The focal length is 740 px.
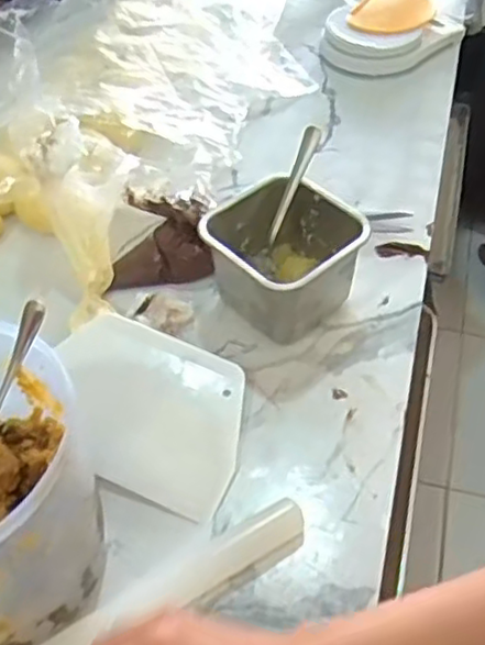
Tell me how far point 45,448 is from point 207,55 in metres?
0.599

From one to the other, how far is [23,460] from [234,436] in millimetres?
162

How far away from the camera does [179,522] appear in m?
0.548

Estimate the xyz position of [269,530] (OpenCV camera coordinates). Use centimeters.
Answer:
(2.0, 14.5, 53.9)

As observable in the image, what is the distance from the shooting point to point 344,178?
31.48 inches

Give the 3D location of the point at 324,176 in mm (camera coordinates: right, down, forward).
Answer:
(92, -162, 802)

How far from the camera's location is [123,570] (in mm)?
525

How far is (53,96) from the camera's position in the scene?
0.840 metres

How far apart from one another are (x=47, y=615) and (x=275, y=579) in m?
0.148

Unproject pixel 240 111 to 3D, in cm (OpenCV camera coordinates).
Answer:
(-0.2, -25.7, 87.7)

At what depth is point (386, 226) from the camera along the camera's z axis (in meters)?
0.741

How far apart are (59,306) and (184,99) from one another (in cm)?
31.6

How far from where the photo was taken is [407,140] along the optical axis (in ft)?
2.795

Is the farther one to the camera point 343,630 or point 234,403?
point 234,403

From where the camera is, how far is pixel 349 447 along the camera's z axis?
0.587m

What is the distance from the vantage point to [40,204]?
0.726 m

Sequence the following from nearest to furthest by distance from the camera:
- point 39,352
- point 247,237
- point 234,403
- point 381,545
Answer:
point 39,352
point 381,545
point 234,403
point 247,237

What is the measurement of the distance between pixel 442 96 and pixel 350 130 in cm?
14.9

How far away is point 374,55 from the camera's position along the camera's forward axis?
0.922 m

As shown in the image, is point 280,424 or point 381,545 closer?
point 381,545

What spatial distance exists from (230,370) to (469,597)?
26.9cm

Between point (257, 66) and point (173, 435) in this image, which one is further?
point (257, 66)

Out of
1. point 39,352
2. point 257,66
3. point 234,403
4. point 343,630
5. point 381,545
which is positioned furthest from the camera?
point 257,66
